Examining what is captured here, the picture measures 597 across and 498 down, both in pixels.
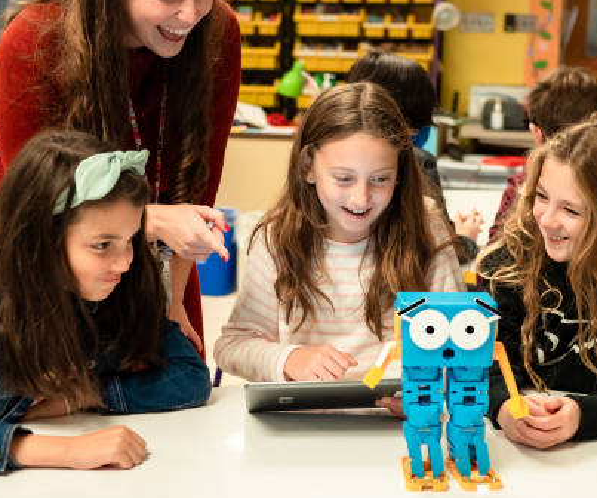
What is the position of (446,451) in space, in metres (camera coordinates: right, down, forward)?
(0.20, 0.27, 1.13)

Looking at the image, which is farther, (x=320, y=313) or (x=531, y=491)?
(x=320, y=313)

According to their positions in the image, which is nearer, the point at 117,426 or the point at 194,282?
the point at 117,426

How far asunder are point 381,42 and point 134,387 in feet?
13.1

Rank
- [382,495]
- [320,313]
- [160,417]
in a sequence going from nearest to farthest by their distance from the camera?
1. [382,495]
2. [160,417]
3. [320,313]

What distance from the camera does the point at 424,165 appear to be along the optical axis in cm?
234

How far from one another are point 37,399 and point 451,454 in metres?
0.57

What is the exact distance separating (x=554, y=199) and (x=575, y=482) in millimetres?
496

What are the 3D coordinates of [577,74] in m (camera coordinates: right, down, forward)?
(0.80, -0.50, 2.43)

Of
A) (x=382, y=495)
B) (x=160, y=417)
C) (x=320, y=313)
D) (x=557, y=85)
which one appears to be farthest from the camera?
(x=557, y=85)

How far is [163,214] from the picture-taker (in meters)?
1.28

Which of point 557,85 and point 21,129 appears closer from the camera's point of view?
point 21,129

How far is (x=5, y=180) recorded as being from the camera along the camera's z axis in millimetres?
1159

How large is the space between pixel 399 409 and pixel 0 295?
0.56 m

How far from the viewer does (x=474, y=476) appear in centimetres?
102

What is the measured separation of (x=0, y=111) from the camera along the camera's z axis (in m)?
1.38

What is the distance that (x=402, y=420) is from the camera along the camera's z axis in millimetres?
1226

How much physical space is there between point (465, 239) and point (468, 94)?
3.18 m

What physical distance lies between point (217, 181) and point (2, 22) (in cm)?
47

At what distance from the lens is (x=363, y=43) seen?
4800 mm

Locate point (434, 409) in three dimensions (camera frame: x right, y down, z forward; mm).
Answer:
(162, 192, 1008)

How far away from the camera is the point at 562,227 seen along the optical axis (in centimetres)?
135

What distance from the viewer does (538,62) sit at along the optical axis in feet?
16.8
